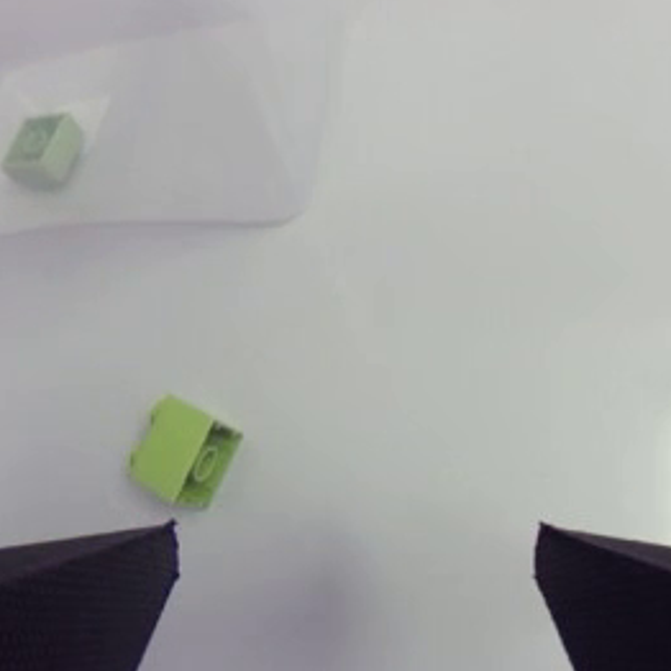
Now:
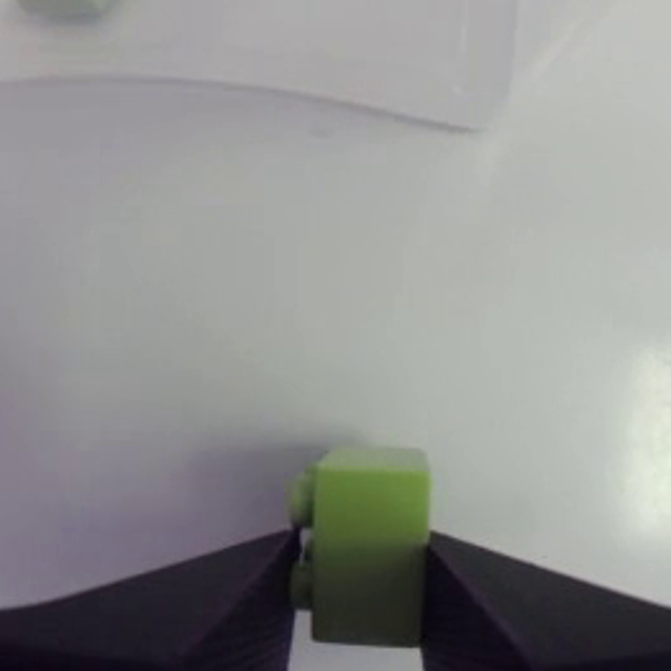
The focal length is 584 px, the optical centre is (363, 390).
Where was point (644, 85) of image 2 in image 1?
[421, 155]
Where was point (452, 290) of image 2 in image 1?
[270, 329]
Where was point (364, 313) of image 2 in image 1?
[216, 352]
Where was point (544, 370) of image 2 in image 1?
[336, 371]
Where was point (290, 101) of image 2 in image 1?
[174, 226]
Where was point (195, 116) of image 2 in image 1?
[121, 244]
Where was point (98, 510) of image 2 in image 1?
[65, 494]
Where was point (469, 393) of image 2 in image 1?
[284, 393]
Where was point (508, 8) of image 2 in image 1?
[316, 128]
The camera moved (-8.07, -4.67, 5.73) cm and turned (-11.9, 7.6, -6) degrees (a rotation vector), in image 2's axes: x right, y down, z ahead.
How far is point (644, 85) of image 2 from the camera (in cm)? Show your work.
Match in image 1: (421, 155)
Lens distortion: too large to triangulate
Depth by eye ≈ 15.0 cm
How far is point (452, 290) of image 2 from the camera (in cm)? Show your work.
Match in image 1: (270, 329)
Lens distortion: small
With the camera's turn undone = (270, 329) rotated by (11.9, -7.6, 6) degrees = (196, 183)
Parallax in x = 196 - 452 = -256 px
Pixels from centre = 196 - 363 = -167 px
Depth = (focal length · move right - pixels from centre · move ahead) / parallax = (584 · (-8.07) - (-167) · 5.73) / (-256) = (-4712.88 - (-956.91)) / (-256) = -3755.97 / (-256) = 14.7 cm
